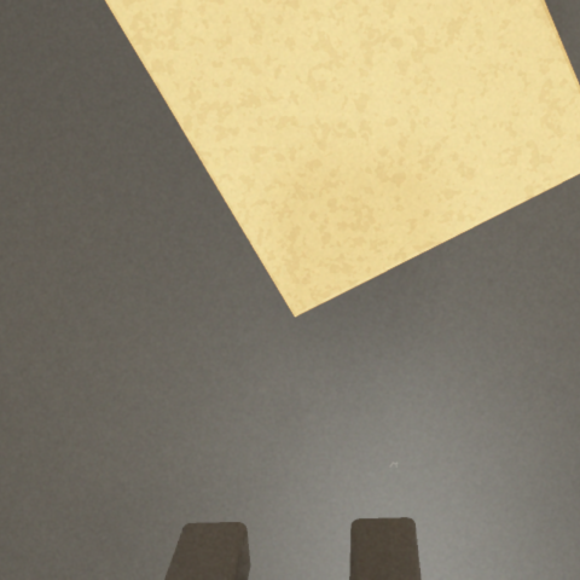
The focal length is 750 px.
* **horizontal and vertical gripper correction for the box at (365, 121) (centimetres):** right by 1, then up by 5
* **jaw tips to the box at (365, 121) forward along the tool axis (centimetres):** 7
